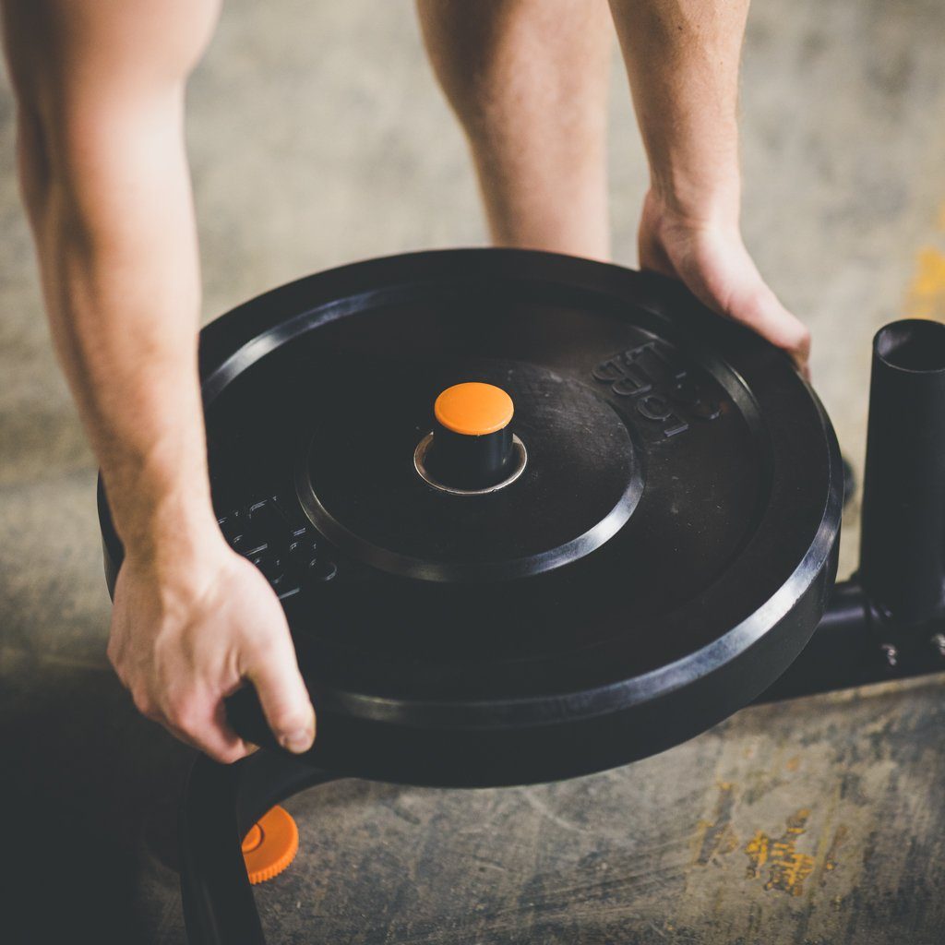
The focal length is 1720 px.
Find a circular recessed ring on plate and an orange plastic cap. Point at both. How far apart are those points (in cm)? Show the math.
Circular recessed ring on plate: pixel (451, 489), depth ≈ 104.8 cm
Orange plastic cap: pixel (473, 408), depth ≈ 102.0 cm
Offset in the image plane ≈ 5.0 cm
Depth offset = 104.8 − 102.0 = 2.8 cm
Total distance = √(offset in the image plane² + depth offset²) = √(5.0² + 2.8²) = 5.7 cm
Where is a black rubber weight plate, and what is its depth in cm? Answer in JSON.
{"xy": [551, 556], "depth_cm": 100.3}
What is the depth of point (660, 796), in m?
1.21
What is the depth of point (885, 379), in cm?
108.0
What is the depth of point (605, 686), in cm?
91.5
